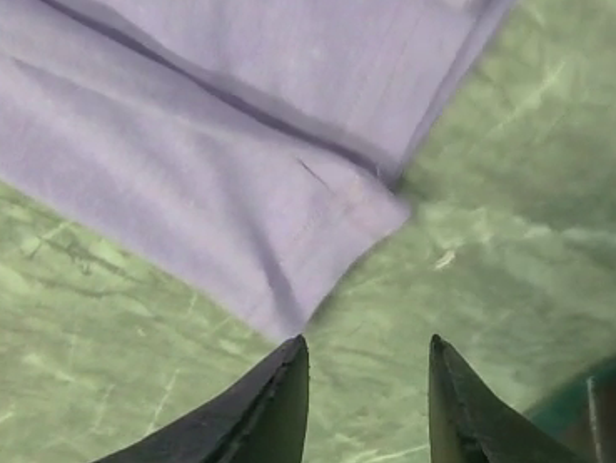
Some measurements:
claw tip to the lavender cloth at pixel [181, 57] distance (mm):
104
